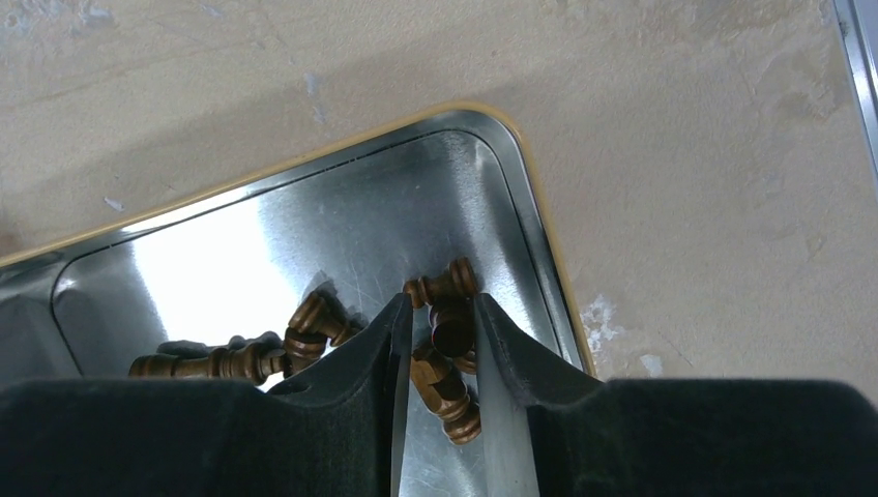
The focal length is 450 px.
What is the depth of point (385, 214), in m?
0.172
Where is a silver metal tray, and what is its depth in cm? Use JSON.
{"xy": [357, 222], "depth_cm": 17.2}
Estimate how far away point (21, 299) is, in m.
0.167
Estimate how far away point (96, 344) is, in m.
0.174
